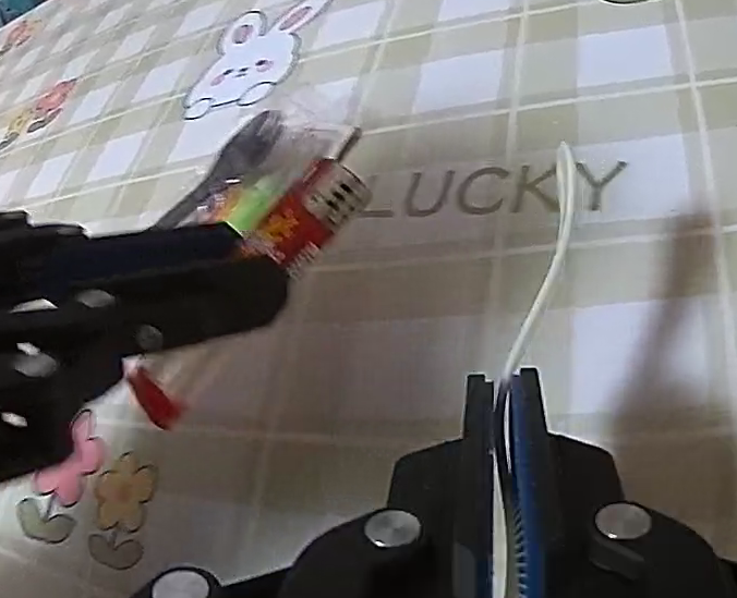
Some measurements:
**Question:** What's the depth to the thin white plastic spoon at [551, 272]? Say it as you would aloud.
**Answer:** nineteen centimetres

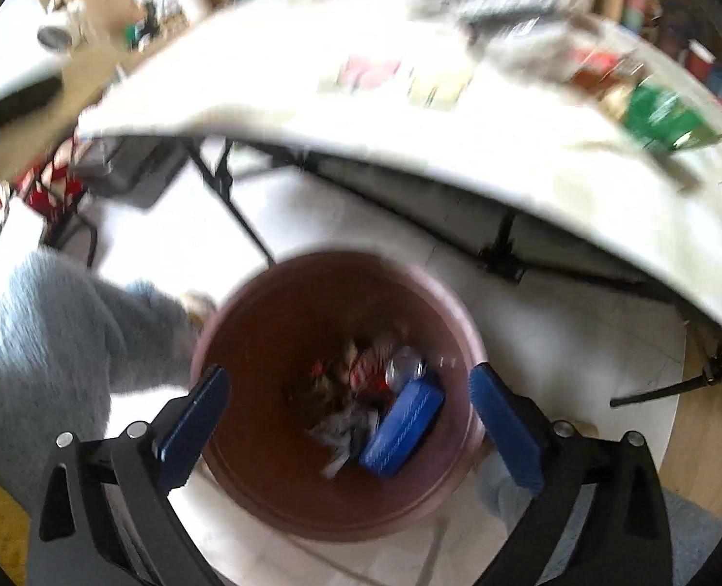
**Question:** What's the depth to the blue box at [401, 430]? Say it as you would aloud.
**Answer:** thirty centimetres

